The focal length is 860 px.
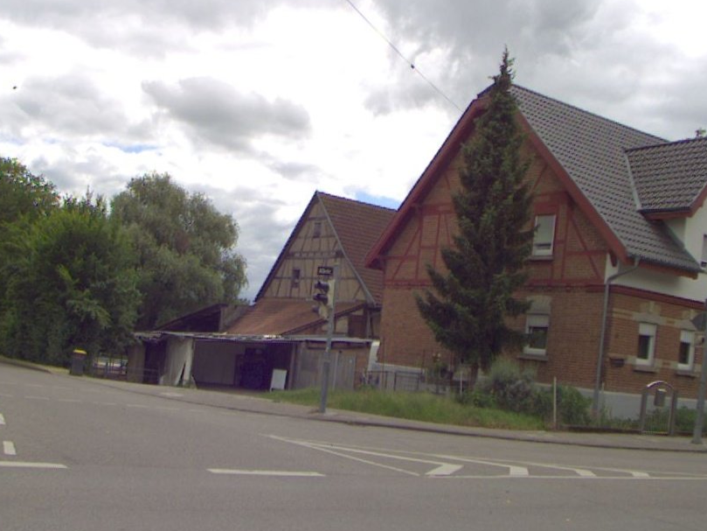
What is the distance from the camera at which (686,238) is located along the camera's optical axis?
28012mm

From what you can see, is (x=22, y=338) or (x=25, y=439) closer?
(x=25, y=439)

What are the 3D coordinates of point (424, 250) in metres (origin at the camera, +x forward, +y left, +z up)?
(32.35, -2.49, 0.49)

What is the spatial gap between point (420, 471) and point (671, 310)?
18376 millimetres

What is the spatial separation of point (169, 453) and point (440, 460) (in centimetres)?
479

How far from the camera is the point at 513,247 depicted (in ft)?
87.9

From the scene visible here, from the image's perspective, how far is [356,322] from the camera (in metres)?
45.8

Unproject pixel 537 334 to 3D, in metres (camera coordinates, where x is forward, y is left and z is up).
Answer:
(28.54, -5.81, -2.17)

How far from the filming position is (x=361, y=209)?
51991 millimetres

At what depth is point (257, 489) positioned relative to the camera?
8567mm

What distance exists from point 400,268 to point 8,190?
36760 millimetres

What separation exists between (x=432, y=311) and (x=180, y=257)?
53.2m

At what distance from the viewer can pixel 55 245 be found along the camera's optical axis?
117 ft

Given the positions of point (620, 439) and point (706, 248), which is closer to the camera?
point (620, 439)

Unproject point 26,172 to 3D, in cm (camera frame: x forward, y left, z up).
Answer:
(5599, 2185, 598)

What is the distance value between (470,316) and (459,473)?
42.9ft

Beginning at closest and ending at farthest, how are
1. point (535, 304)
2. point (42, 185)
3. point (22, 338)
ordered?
1. point (535, 304)
2. point (22, 338)
3. point (42, 185)

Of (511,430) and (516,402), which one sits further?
(516,402)

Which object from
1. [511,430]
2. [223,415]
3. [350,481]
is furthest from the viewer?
[511,430]

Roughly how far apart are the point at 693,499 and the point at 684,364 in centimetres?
1811

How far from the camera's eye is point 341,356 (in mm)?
40872

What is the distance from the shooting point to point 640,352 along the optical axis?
87.9 ft

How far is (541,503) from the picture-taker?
1012 centimetres
